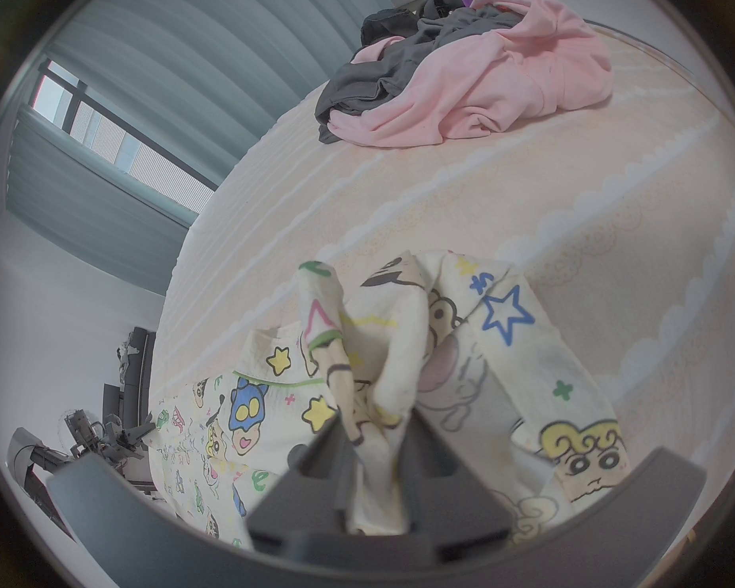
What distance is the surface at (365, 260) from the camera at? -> 0.140 meters
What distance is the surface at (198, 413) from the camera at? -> 0.208 meters
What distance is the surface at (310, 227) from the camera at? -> 0.192 meters
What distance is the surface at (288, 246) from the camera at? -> 0.202 meters
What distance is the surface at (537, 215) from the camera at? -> 0.088 meters
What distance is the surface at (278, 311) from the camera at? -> 0.172 meters
